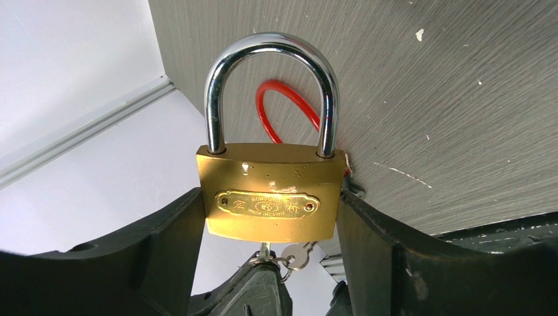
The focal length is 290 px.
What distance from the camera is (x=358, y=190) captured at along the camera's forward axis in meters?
0.45

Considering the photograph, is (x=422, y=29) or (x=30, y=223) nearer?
(x=422, y=29)

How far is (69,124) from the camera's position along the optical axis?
30.43 inches

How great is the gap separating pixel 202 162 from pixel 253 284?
0.301 feet

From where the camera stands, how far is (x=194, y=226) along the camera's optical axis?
127 mm

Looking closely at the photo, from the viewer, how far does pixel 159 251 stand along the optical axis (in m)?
0.09

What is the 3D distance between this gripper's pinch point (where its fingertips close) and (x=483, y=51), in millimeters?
202

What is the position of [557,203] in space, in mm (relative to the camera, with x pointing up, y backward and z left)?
(-36, -241, -241)

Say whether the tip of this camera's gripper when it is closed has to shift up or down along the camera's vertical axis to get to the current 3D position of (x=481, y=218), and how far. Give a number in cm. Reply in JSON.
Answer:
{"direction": "down", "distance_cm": 4.4}

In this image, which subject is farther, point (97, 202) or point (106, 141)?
point (106, 141)

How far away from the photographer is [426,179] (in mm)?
334

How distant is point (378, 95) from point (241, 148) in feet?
0.76

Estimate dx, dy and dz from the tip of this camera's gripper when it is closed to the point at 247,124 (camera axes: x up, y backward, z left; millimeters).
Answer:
(98, -472, 58)

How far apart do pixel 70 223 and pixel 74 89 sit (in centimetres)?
34.1

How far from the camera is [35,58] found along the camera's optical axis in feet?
1.89

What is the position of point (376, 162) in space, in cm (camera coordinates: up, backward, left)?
(-0.1, -38.1, -13.6)

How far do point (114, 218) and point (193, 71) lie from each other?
44.3cm

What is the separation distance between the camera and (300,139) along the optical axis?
0.49m

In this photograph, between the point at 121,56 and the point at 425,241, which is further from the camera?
the point at 121,56

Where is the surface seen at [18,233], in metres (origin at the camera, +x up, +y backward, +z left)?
(-0.177, -0.697, 0.637)

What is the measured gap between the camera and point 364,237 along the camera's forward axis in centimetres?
10.3

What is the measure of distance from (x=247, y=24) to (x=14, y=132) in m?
0.66

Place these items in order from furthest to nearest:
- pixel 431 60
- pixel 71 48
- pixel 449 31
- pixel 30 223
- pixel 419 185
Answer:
pixel 30 223
pixel 71 48
pixel 419 185
pixel 431 60
pixel 449 31

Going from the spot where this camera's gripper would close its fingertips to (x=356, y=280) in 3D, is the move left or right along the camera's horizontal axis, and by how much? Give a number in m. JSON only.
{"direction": "right", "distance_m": 0.035}

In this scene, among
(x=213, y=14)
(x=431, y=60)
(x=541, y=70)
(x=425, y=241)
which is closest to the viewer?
(x=425, y=241)

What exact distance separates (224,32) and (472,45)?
1.204 feet

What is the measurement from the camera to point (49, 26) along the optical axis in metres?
0.55
